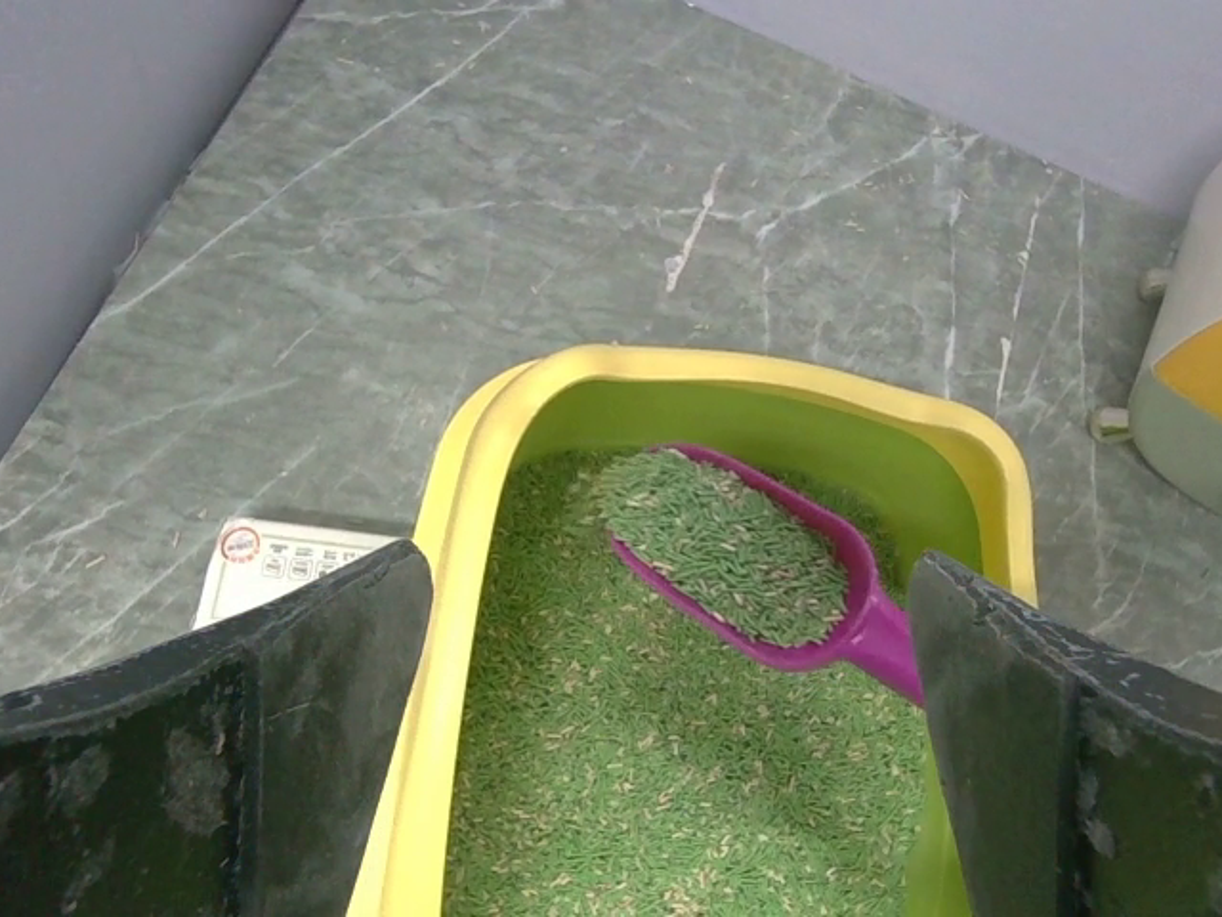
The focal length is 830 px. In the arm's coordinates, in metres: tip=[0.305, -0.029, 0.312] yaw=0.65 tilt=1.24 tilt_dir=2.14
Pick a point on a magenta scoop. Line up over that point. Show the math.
Magenta scoop: pixel (867, 640)
Spot straight below the gripper: (556, 682)
Offset right in the image: about 0.087 m
Offset up in the image: about 0.003 m
Image right, in the arm's axes = (cos(yaw), sin(yaw)) = (cos(0.65), sin(0.65)) = (0.796, 0.605)
Image up, in the arm's axes = (-sin(yaw), cos(yaw)) = (-0.605, 0.796)
Move = offset right * image right + offset up * image up = 0.087 * (0.796, 0.605) + 0.003 * (-0.605, 0.796) = (0.067, 0.055) m
New position = tip + move = (0.305, -0.029) + (0.067, 0.055) = (0.372, 0.026) m
Distance to move = sqrt(0.067^2 + 0.055^2) = 0.087 m
Lined up to begin with (within 0.02 m)? 0.087 >= 0.02, so no
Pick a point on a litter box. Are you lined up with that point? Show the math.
Litter box: pixel (841, 415)
Spot straight below the gripper: (556, 682)
Offset right in the image: about 0.114 m
Offset up in the image: about 0.115 m
Image right, in the arm's axes = (cos(yaw), sin(yaw)) = (cos(0.65), sin(0.65)) = (0.796, 0.605)
Image up, in the arm's axes = (-sin(yaw), cos(yaw)) = (-0.605, 0.796)
Move = offset right * image right + offset up * image up = 0.114 * (0.796, 0.605) + 0.115 * (-0.605, 0.796) = (0.021, 0.161) m
New position = tip + move = (0.305, -0.029) + (0.021, 0.161) = (0.326, 0.132) m
Distance to move = sqrt(0.021^2 + 0.161^2) = 0.162 m
Lined up (within 0.02 m)? 0.162 >= 0.02, so no
